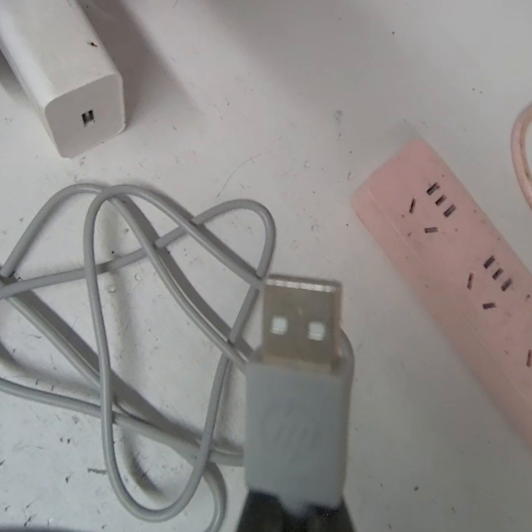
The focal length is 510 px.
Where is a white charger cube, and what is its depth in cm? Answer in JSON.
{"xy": [66, 73], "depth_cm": 18.8}
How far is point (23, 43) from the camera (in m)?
0.188
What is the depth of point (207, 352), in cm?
22.5
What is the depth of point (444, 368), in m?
0.253
